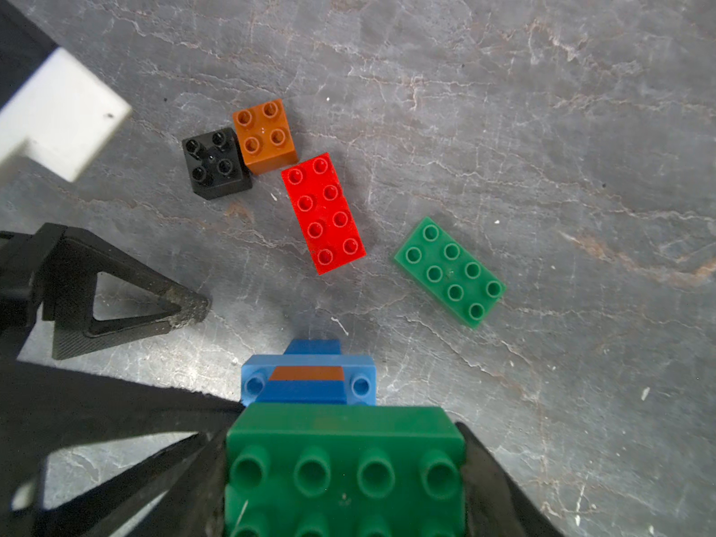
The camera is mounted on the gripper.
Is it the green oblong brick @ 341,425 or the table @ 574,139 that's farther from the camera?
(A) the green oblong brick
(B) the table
B
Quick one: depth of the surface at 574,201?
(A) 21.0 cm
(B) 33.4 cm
A
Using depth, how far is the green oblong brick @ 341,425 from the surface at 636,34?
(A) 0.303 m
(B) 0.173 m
A
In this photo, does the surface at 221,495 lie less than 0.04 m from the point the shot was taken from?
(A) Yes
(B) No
B
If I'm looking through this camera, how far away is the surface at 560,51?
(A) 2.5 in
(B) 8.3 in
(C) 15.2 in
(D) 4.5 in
B
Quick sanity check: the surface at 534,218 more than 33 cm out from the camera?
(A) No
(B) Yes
A
